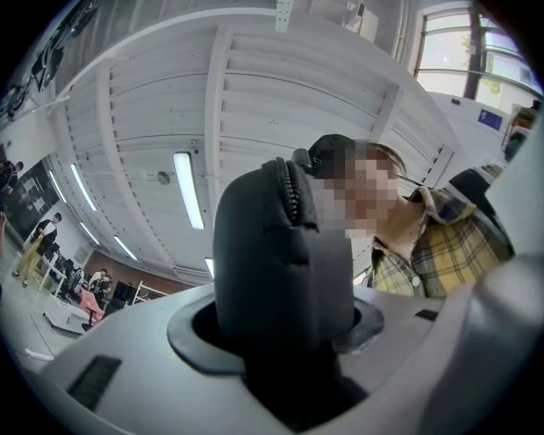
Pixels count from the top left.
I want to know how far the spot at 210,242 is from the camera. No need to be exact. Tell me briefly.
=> The z-distance from the camera to the spot at 210,242 is 2.8 m.
